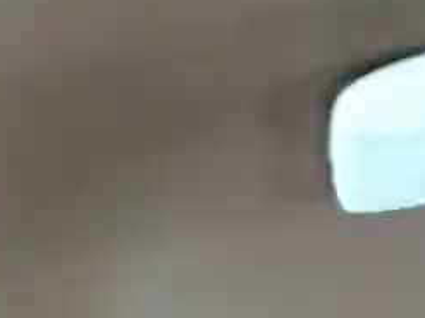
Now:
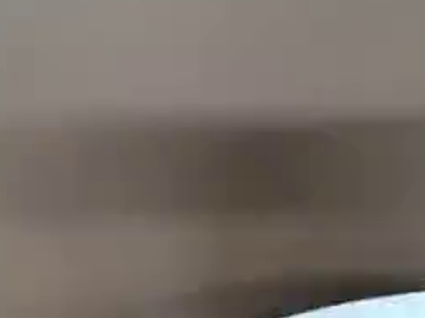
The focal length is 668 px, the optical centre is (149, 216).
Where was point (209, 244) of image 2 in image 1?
[339, 54]
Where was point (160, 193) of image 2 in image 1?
[317, 33]
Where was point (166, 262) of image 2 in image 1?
[319, 65]
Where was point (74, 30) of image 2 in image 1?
out of view
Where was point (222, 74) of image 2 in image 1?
out of view
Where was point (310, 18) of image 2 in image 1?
out of view
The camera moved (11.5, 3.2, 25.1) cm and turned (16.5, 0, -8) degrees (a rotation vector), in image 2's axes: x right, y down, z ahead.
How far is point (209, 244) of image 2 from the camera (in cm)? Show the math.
Match in image 1: (339, 54)
Lens distortion: small
Without the rotation = (339, 54) rotated by (-16.5, 0, 8) degrees = (342, 276)
Parallax in x = 342 - 209 = 133 px
Pixels from centre = 342 - 149 = 193 px
Depth = (focal length * move right - pixels from centre * move ahead) / parallax = (668 * 11.5 - 193 * 25.1) / 133 = (7682 - 4844.3) / 133 = 2837.7 / 133 = 21.3 cm
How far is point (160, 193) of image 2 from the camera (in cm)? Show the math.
Match in image 1: (317, 33)
Lens distortion: small
Without the rotation = (317, 33) rotated by (-16.5, 0, 8) degrees = (322, 253)
Parallax in x = 322 - 160 = 162 px
Pixels from centre = 322 - 149 = 173 px
Depth = (focal length * move right - pixels from centre * move ahead) / parallax = (668 * 11.5 - 173 * 25.1) / 162 = (7682 - 4342.3) / 162 = 3339.7 / 162 = 20.6 cm
